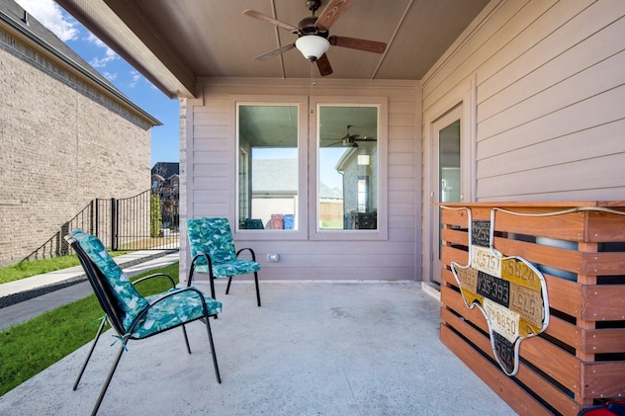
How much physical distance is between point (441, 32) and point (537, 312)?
9.42 ft

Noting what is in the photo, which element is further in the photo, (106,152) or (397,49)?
(106,152)

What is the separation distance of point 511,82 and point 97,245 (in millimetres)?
3024

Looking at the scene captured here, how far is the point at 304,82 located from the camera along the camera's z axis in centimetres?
429

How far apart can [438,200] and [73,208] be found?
7.88m

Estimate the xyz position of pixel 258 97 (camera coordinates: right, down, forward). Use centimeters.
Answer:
(-74, -153, 430)

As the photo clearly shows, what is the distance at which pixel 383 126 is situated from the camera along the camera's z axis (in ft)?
14.2

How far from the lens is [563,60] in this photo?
1937 millimetres

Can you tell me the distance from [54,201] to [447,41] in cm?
791

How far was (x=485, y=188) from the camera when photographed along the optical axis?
2.80 metres

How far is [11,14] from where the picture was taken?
222 inches

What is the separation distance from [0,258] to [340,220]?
6060 millimetres

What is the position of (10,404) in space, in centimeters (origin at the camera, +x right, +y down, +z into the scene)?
(-157, 102, 161)

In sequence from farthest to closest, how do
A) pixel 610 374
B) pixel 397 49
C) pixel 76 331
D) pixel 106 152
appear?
1. pixel 106 152
2. pixel 397 49
3. pixel 76 331
4. pixel 610 374

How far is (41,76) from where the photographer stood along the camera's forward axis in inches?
247

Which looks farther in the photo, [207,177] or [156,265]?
[156,265]

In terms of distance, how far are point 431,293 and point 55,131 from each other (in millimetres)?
7987

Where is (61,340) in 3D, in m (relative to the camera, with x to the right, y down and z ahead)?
(-1.94, 1.02, 2.40)

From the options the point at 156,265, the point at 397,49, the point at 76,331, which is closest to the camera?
the point at 76,331

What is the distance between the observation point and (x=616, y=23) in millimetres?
1590

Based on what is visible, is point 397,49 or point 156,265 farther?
point 156,265

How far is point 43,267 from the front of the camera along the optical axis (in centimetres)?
538

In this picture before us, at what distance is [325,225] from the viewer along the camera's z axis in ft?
14.3
